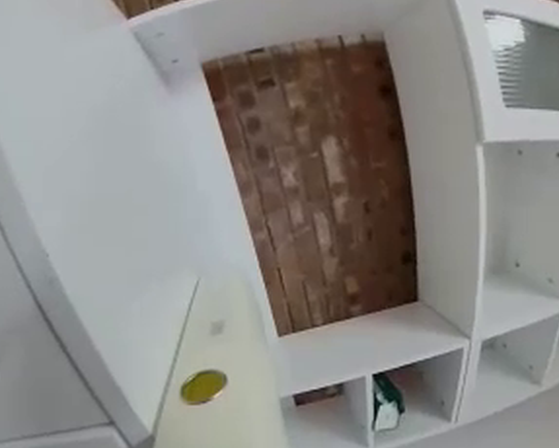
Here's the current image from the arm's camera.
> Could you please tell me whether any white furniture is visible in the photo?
Yes, there is.
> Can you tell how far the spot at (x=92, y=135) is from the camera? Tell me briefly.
The spot at (x=92, y=135) is at a depth of 21.2 cm.
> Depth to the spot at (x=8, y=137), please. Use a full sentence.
In this image, the depth of the spot at (x=8, y=137) is roughly 11.5 cm.
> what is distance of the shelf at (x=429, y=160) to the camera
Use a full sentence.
The shelf at (x=429, y=160) lies at roughly 67.7 cm from the camera.
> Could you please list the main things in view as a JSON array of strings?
["white shelving unit", "brick-patterned surface", "cream-colored panel with a yellowish disc", "green and white item", "cabinet door with a ribbed glass-like pane"]
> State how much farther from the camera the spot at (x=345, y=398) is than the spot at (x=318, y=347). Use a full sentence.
The depth offset of the spot at (x=345, y=398) relative to the spot at (x=318, y=347) is 11.2 cm.
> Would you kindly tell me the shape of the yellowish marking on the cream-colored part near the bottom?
Round or oval
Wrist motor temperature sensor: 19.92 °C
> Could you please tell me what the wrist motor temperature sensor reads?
19.92 °C
